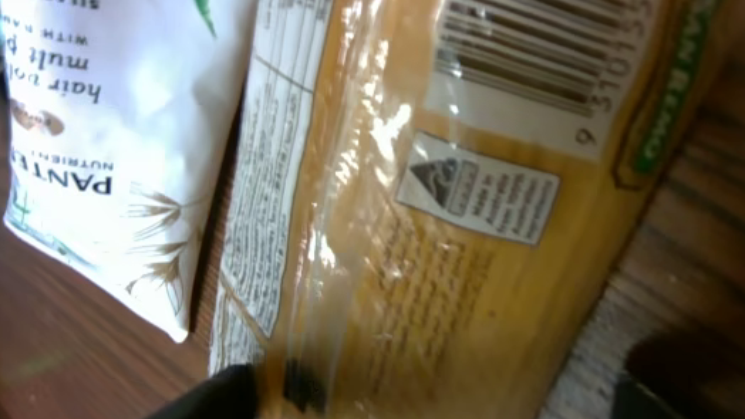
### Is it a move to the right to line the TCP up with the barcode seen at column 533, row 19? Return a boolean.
true

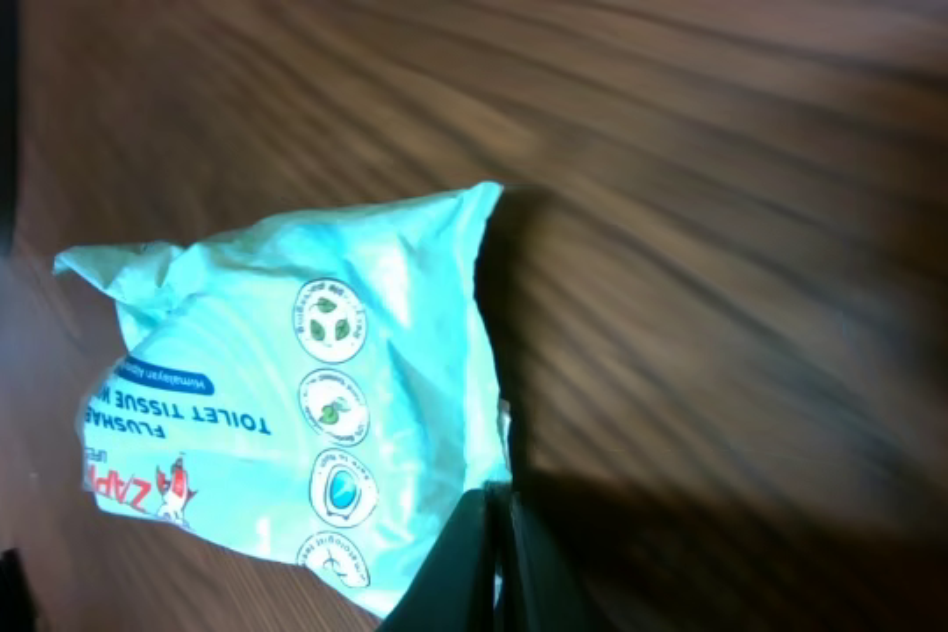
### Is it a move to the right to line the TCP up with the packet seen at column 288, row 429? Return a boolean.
false

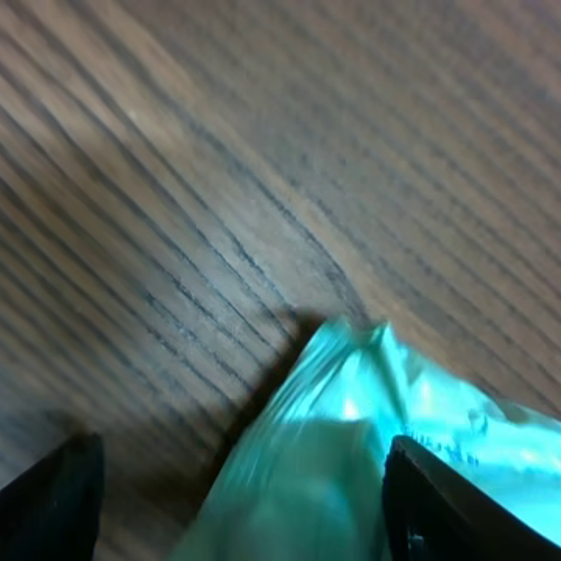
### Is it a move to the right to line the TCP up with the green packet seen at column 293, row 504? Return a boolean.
true

